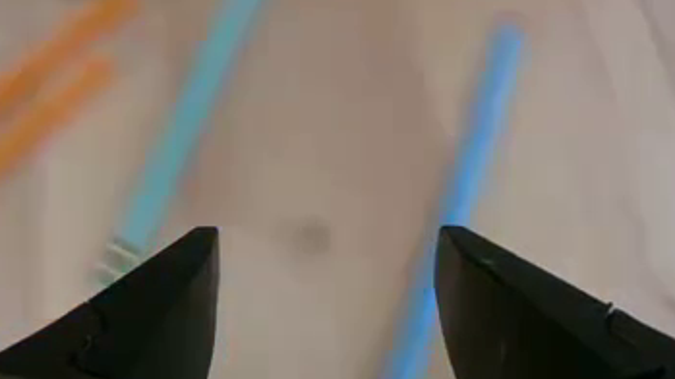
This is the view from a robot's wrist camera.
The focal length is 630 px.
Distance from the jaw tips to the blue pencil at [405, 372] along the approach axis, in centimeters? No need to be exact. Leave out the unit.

6

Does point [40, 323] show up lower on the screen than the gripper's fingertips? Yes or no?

yes

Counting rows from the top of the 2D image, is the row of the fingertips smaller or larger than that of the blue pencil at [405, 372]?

smaller

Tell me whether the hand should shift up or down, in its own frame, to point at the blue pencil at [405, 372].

down

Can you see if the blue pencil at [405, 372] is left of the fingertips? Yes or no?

no

